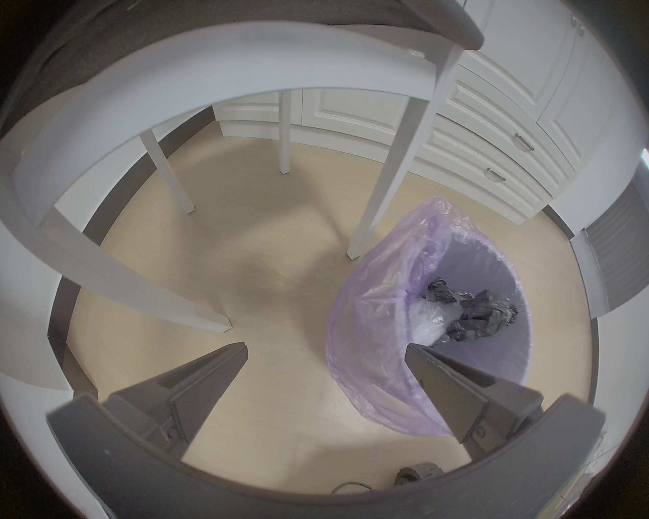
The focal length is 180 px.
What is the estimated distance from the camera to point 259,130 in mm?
611

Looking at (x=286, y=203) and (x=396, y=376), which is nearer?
(x=396, y=376)

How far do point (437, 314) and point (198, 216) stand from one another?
2.019 ft

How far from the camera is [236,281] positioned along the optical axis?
14.58 inches

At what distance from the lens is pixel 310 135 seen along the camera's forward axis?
60.8cm

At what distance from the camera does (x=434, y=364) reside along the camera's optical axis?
0.063 meters

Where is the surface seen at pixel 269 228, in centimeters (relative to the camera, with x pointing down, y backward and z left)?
(-8.4, -44.3, 14.1)

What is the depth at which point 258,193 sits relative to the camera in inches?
19.55

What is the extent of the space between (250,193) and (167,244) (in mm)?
289

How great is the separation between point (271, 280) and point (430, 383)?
359 mm

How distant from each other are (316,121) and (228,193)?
413mm

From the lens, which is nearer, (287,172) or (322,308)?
(322,308)

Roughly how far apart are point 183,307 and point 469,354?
397 mm

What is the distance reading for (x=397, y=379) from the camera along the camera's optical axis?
0.383ft

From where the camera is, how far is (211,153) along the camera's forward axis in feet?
1.911

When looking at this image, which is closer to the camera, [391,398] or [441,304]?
[391,398]

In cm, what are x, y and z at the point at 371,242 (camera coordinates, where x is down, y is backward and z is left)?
(-4.9, -46.0, -12.9)

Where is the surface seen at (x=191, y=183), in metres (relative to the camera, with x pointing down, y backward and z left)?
(-0.271, -0.497, 0.469)

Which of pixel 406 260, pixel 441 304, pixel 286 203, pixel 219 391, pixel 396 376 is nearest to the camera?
pixel 219 391

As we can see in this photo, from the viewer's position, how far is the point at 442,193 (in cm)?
61.5

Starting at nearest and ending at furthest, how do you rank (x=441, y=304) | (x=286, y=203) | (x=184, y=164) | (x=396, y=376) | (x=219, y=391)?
(x=219, y=391)
(x=396, y=376)
(x=441, y=304)
(x=286, y=203)
(x=184, y=164)

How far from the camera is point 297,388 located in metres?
0.290

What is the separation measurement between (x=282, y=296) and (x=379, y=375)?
277mm
